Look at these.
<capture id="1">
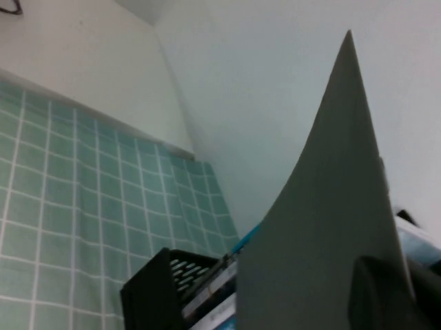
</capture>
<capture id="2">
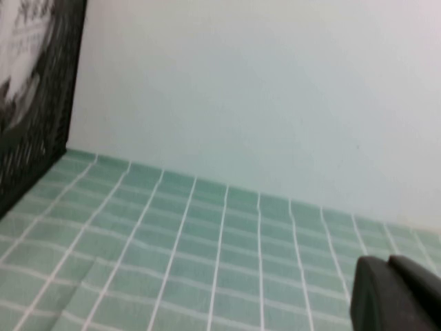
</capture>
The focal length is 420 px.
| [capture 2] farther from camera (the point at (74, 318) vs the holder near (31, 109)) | The holder near (31, 109) |
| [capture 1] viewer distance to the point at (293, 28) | 73.6 cm |
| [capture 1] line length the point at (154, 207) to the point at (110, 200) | 8.5 cm |
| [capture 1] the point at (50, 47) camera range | 83.1 cm |
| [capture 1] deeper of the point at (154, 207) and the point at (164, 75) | The point at (164, 75) |
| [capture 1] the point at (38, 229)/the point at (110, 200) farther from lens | The point at (110, 200) |
